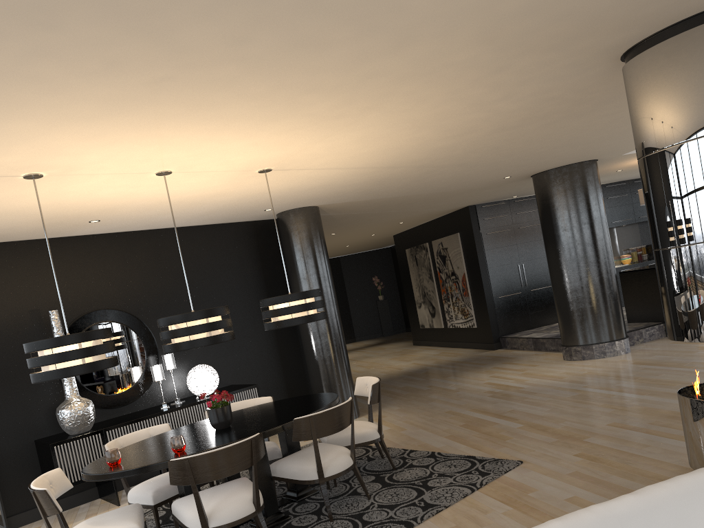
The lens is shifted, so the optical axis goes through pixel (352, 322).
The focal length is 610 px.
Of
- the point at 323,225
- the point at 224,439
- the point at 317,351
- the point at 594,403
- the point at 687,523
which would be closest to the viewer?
the point at 687,523

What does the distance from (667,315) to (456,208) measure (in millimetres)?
7725

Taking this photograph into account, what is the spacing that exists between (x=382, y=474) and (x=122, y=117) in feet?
11.3

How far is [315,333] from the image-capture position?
24.8 ft

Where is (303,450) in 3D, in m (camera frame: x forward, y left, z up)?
(4.78, 0.38, -1.01)

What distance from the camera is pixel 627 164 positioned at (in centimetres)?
972

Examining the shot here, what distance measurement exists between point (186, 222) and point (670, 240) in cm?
505

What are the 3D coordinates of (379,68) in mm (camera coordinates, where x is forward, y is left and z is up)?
(3228, -144, 1350)

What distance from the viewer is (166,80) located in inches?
112

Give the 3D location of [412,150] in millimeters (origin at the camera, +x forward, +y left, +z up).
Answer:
(5468, -542, 1543)

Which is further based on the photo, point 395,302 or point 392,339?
point 395,302

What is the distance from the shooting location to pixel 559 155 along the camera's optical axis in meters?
7.37

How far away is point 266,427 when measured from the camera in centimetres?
430

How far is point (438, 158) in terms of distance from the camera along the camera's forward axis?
607 centimetres

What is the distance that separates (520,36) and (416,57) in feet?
1.81

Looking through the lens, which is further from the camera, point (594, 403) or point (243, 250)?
point (243, 250)

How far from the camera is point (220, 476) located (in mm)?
3786

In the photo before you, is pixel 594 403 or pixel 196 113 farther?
pixel 594 403

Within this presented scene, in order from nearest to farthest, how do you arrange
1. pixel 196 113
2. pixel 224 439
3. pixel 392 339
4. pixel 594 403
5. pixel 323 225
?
pixel 196 113, pixel 224 439, pixel 594 403, pixel 323 225, pixel 392 339

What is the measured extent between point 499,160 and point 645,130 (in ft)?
10.6

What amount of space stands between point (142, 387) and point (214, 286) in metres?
1.48

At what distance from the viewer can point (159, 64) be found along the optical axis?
266 cm

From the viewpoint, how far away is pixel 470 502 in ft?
13.8
